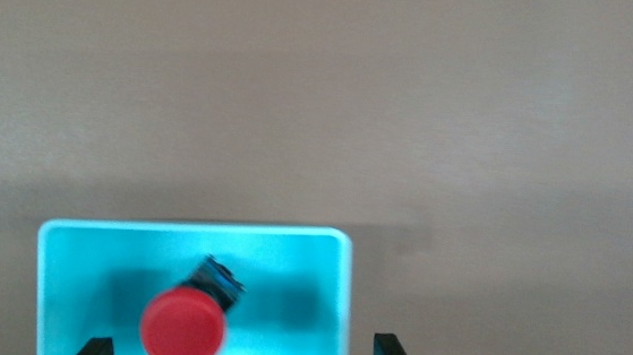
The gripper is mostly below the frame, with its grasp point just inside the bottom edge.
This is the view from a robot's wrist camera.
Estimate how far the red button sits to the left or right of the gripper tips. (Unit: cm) Left: 2.9 cm
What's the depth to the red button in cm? 19.0 cm
